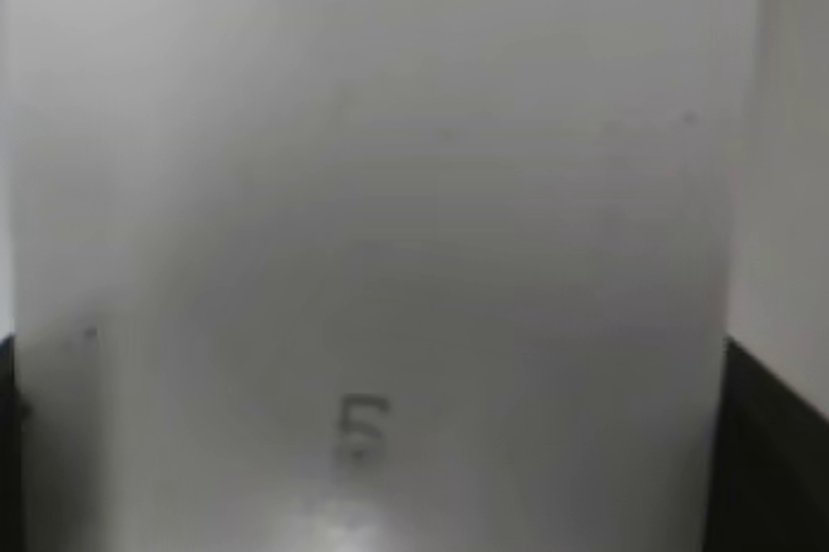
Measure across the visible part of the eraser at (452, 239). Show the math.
Real size: about 5.8 cm
Opposite edges: (15, 239), (728, 239)
Size in the image = 728 - 15 = 713 px
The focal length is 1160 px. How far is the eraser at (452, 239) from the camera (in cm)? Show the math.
Distance from the camera = focal length * real size / size in the image = 1160 * 5.8 / 713 = 9.4 cm
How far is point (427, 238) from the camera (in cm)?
9.5
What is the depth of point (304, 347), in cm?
9.7
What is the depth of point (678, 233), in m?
0.09
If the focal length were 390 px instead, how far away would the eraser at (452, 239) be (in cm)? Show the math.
Distance from the camera = focal length * real size / size in the image = 390 * 5.8 / 713 = 3.2 cm
